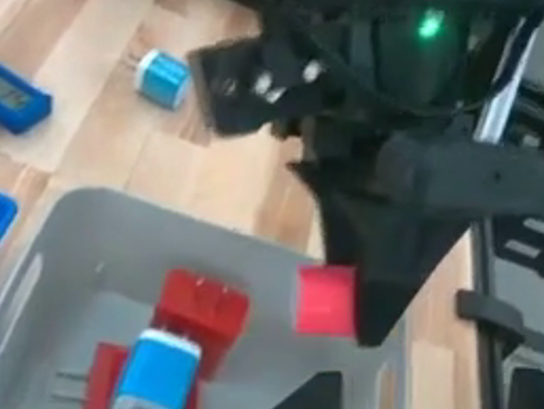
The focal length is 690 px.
Depth of point (542, 265) from the viewer? Answer: ~0.848 metres
If I'm looking through this camera, how far away is the red block at (195, 308)? Answer: ~0.368 metres
Relative to the blue-and-white charger at (151, 384), how far back does point (278, 272) sit? Answer: ~0.067 metres
Is point (434, 342) set back farther from the camera than point (542, 170)? Answer: yes
Does point (166, 295) sit beyond the 0.8 metres mark from the camera? Answer: no
I want to know how far point (312, 81) is from the camera. Answer: ~0.264 metres
Let me know the depth of point (470, 242). Answer: ~0.576 metres
Between the blue-and-white charger at (151, 384) and point (166, 295), how far is it? Answer: ~0.056 metres
